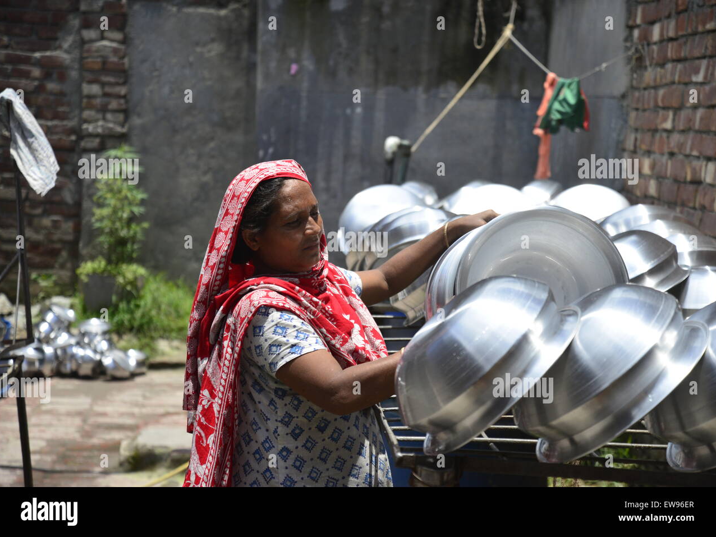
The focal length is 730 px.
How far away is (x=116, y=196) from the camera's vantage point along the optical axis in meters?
5.85

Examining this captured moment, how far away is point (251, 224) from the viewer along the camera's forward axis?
5.26ft

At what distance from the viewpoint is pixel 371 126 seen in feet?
17.4

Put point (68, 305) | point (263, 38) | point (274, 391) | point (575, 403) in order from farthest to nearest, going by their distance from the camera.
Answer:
point (68, 305) > point (263, 38) > point (274, 391) > point (575, 403)

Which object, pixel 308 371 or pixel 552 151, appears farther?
pixel 552 151

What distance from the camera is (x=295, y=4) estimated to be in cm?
509

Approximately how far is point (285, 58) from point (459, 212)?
119 inches

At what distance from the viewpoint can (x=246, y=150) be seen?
6.23 m

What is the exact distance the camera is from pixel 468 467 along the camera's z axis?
153 cm

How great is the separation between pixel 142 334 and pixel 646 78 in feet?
13.3

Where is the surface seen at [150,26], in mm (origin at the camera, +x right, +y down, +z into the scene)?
(-1709, -1993, 5967)

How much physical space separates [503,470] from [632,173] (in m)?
2.67

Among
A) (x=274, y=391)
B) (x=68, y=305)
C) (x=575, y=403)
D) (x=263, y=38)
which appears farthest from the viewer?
(x=68, y=305)

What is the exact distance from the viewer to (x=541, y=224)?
5.84 feet

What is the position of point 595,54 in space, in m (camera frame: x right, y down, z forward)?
(1.44, -1.30, 4.39)

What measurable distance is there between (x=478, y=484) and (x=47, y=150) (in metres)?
2.32

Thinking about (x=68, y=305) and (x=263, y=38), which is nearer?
(x=263, y=38)

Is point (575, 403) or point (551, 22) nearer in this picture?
point (575, 403)

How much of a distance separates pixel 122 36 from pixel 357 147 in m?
2.27

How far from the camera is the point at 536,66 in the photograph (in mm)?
5341

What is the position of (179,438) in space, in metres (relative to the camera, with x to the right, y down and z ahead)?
(-1.02, 0.97, 4.14)

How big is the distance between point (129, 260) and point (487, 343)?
17.1 feet

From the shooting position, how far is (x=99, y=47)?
19.4ft
